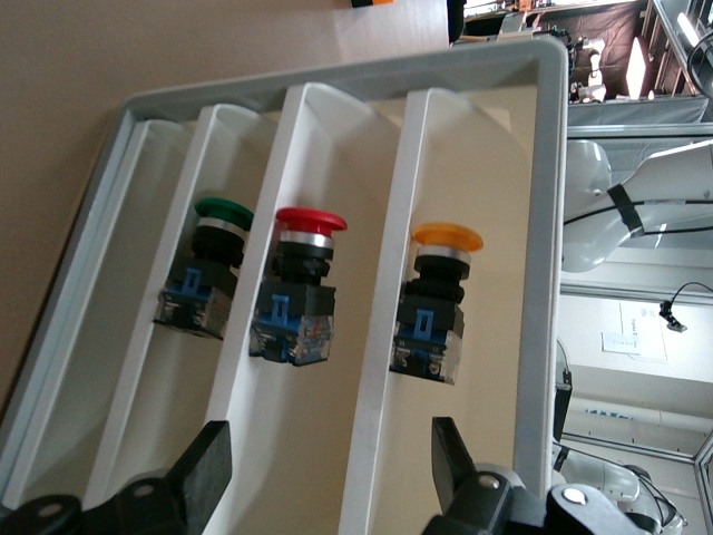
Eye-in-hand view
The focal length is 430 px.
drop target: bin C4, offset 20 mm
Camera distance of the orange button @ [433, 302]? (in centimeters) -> 20.8
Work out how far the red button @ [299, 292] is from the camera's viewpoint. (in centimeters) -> 20.7
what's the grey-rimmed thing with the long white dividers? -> A divided tray
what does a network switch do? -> It connects devices on a local network and forwards data to the right one.
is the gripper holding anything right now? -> No, the gripper's fingers are open and not holding anything.
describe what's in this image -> A grey and white divided tray holds three push buttons with green, red and orange caps, with black gripper fingers in front and white robot arms in the background.
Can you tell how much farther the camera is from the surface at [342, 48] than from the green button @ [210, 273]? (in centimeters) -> 38.2
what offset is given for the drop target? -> The offset for the drop target is 20 mm.
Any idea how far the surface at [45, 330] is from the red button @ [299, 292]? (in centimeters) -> 17.0
